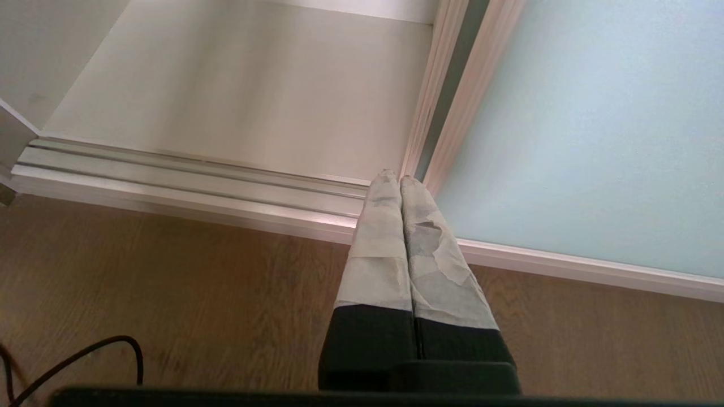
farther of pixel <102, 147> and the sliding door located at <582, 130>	pixel <102, 147>
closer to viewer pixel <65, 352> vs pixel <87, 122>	pixel <65, 352>
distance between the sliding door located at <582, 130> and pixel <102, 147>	75.3 centimeters
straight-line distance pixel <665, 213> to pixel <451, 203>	27.5 centimeters
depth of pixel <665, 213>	46.7 centimeters
